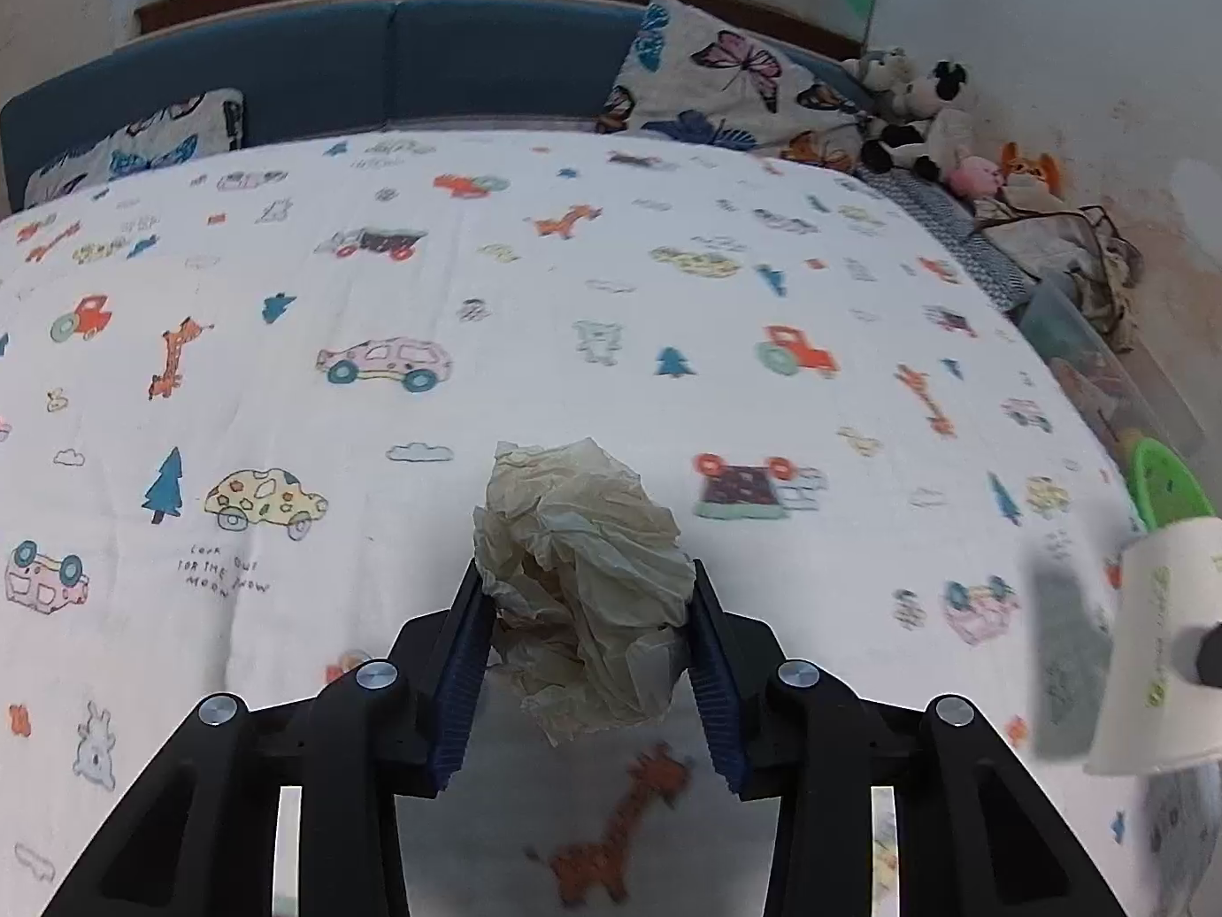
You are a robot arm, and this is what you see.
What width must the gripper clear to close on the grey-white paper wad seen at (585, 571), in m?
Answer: 0.037
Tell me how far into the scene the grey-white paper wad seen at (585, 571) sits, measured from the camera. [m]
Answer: 0.092
